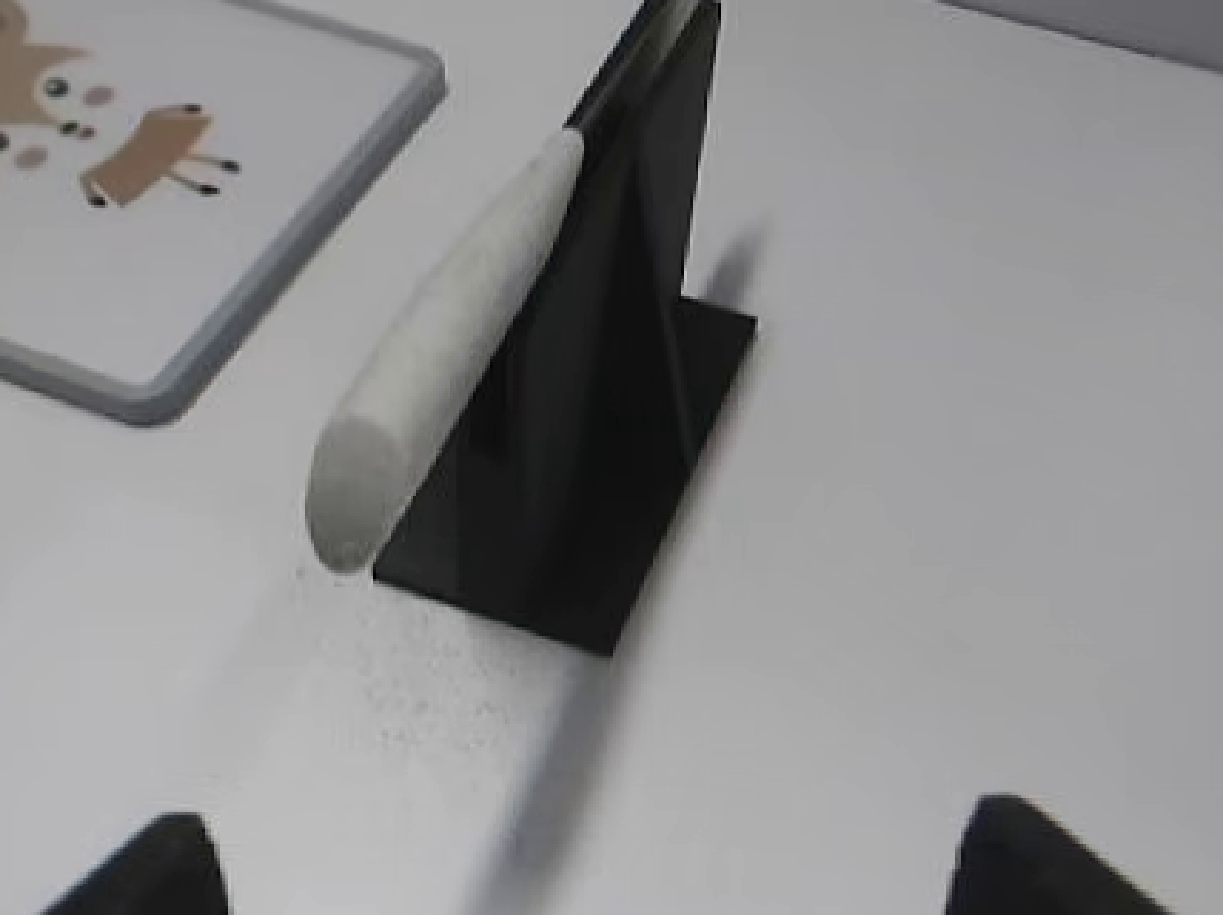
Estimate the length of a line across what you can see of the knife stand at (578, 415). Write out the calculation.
True size ≈ 16.7 cm
Endpoints: (490, 621), (705, 124)
Size in the image = √((705 − 490)² + (621 − 124)²) = 542 px
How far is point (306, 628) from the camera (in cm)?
41.2
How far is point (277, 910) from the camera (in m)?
0.362
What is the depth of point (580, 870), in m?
0.373
